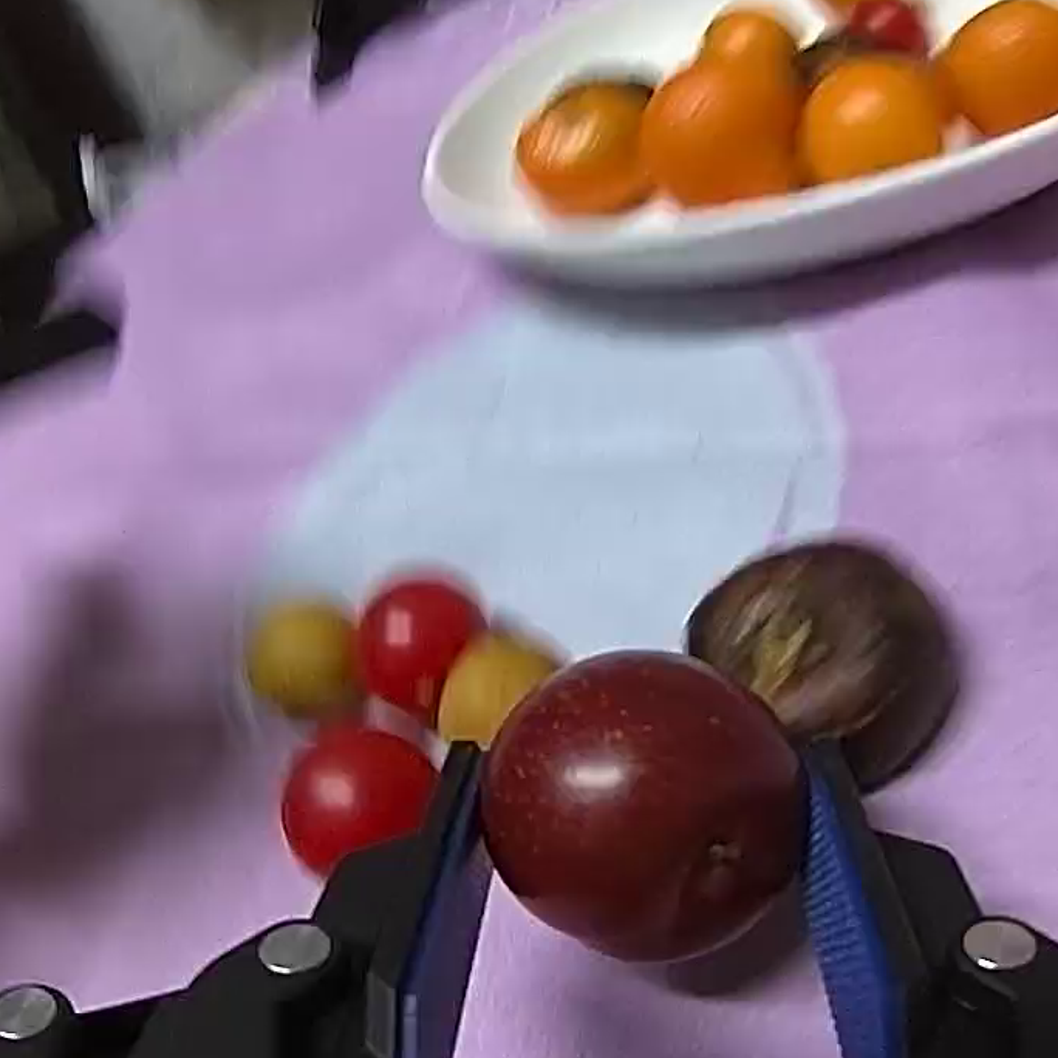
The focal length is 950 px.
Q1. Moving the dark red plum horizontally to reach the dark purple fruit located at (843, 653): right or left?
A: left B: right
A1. B: right

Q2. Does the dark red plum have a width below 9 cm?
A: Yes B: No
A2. A: Yes

